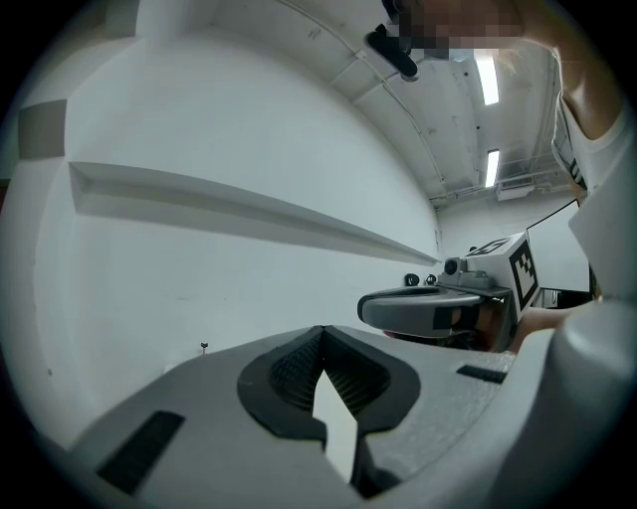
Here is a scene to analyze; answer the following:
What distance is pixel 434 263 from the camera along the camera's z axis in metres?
3.34

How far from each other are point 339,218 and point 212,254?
0.74 meters

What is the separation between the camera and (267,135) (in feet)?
2.20

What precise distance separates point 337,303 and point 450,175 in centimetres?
410.7

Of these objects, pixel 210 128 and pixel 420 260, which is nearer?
pixel 210 128

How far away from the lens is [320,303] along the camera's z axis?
95.2 centimetres

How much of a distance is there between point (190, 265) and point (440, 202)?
209.98 inches

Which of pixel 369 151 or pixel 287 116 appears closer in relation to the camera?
pixel 287 116

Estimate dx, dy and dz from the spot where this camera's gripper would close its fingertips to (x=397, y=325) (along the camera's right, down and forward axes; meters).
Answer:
(0.058, 0.009, 0.002)

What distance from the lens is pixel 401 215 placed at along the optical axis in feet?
5.64

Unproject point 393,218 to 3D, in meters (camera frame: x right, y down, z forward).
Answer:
(0.802, -0.373, 1.523)

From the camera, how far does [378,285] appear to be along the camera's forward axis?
4.696ft

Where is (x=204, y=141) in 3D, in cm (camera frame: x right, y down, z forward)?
(-50.0, -48.2, 46.7)

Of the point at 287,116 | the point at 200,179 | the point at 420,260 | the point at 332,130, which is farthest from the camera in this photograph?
the point at 420,260

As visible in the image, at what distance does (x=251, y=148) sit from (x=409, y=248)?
1.96m

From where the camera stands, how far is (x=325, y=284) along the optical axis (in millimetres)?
1002

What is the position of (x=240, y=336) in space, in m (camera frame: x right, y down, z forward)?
(-0.382, 0.406, 0.619)

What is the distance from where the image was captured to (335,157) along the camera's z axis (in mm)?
1023

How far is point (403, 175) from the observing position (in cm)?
215.9

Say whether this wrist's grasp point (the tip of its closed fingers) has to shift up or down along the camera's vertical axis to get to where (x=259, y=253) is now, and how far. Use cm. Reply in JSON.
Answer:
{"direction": "up", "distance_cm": 5.0}

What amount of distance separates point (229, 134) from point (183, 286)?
0.72 meters

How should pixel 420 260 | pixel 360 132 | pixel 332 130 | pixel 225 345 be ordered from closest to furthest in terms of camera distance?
pixel 225 345 < pixel 332 130 < pixel 360 132 < pixel 420 260

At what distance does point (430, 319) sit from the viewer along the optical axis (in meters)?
0.10

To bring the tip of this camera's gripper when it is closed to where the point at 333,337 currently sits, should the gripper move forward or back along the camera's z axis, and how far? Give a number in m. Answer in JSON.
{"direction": "back", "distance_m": 0.018}

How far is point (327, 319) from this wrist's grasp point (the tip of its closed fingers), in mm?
955

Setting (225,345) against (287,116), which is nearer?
(225,345)

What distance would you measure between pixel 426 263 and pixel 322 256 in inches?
113.36
